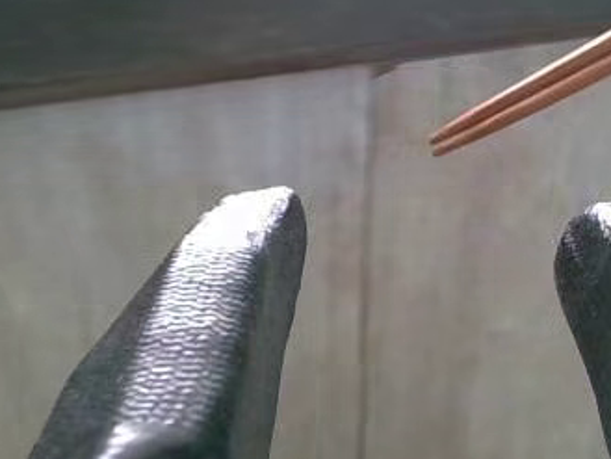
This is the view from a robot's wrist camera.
- What's the camera's distance to point (184,75)?
- 14.7 inches
- What depth would a depth sensor at the camera report for point (522,259)?
- 21.2 inches
- Point (405,56) — depth?
- 16.0 inches
- does point (240,69) sit closer to the lens than point (77,290) does
- yes
